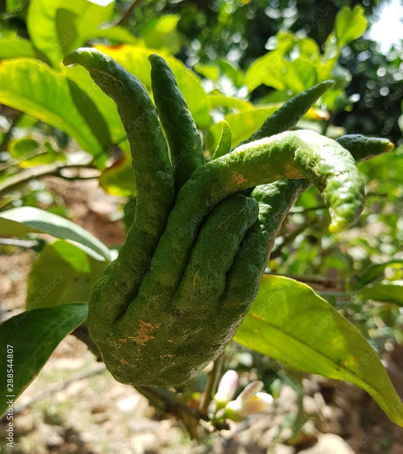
Q: would the shaded leaf seen at (61,276) be more than 19 mm across
A: Yes.
Q: How far should the jaws open to grab the thin twig seen at (211,385) (millimeters)? Roughly is fine.
A: 5
Q: I want to know how far the sunlit leaf seen at (178,69) is from the camera. Give it in millimeters. Roughly is fine.
A: 275
Q: how wide the white flower bud seen at (248,402) is (millimeters)? Roughly is fine.
A: 12
Q: What's the depth of the thin twig seen at (211,385) in this frame (millimeters)? Roughly is fine.
A: 277
Q: Need the white flower bud seen at (248,402)'s length. Give it in millimeters. Roughly is fine.
A: 23
